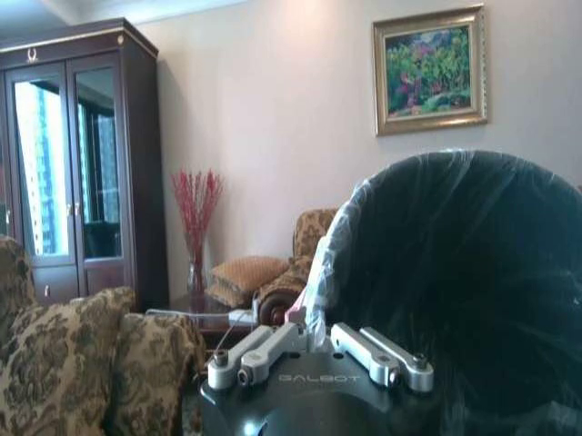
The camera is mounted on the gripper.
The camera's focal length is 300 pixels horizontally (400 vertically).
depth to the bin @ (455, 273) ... 0.23 m
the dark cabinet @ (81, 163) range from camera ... 2.21 m
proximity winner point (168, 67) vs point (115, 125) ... Point (115, 125)
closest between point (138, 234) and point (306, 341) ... Point (306, 341)
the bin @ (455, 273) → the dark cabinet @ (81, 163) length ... 2.66 m
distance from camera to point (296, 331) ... 0.18 m
